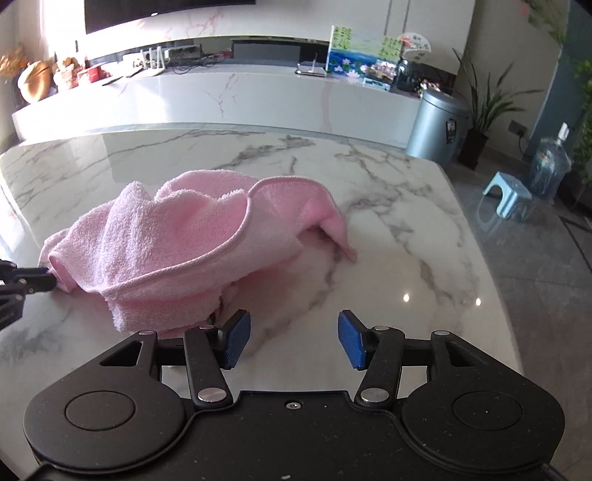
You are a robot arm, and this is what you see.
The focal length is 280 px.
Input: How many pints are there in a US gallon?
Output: Eight pints
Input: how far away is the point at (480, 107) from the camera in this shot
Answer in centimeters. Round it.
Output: About 114 centimetres
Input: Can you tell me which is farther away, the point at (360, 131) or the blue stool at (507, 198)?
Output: The point at (360, 131)
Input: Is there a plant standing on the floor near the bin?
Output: Yes, there is.
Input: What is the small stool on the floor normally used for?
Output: Sitting or stepping on
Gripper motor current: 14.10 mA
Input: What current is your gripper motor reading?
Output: Your gripper motor current reads 14.10 mA.
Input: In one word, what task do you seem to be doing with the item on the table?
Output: Folding
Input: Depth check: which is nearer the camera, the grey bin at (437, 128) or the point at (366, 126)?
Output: The grey bin at (437, 128)
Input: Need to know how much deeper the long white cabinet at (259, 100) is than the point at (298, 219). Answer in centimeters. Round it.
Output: About 98 centimetres
